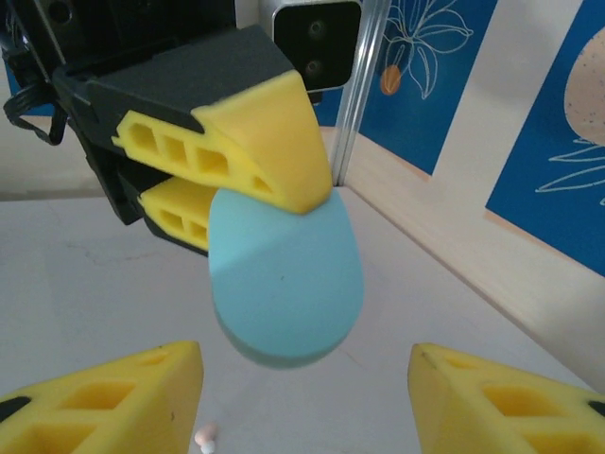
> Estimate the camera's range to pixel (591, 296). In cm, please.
roughly 48.5 cm
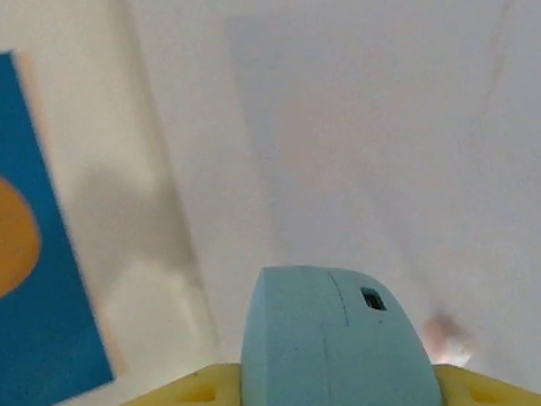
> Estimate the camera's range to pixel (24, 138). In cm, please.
roughly 70.2 cm
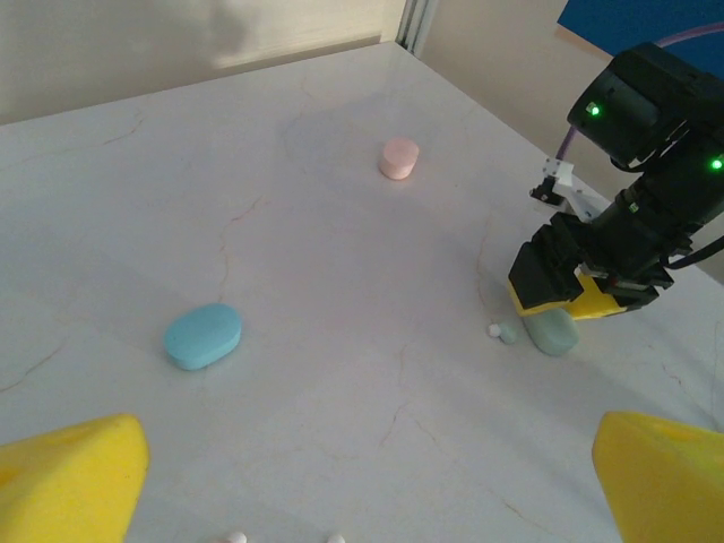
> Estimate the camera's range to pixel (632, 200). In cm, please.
roughly 33.0 cm
